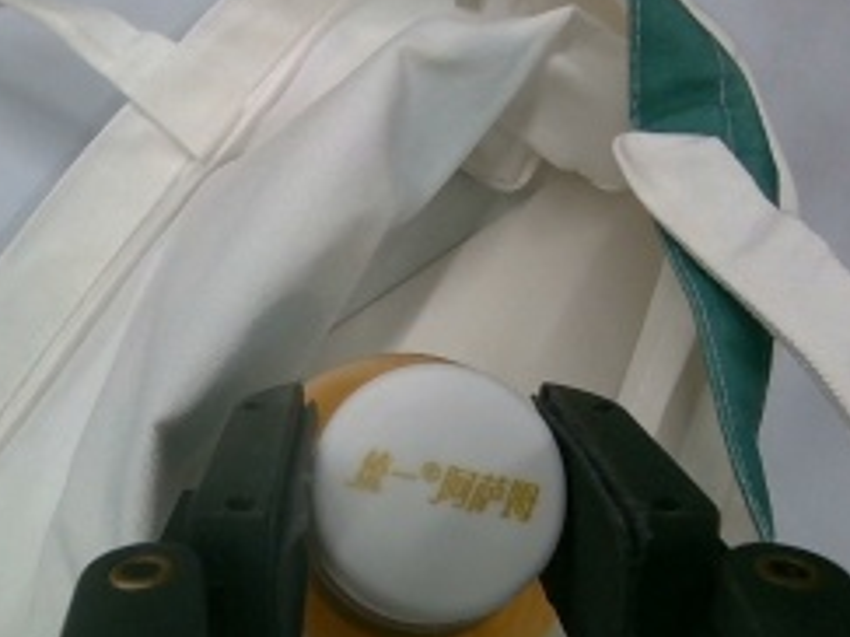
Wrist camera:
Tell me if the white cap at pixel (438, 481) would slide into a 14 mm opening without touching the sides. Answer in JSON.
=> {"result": false}
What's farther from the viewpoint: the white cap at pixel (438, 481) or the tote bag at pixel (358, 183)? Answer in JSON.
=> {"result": "tote bag"}
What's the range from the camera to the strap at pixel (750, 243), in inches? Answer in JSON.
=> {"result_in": 7.0}
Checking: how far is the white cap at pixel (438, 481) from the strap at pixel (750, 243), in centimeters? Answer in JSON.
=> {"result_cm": 13.1}
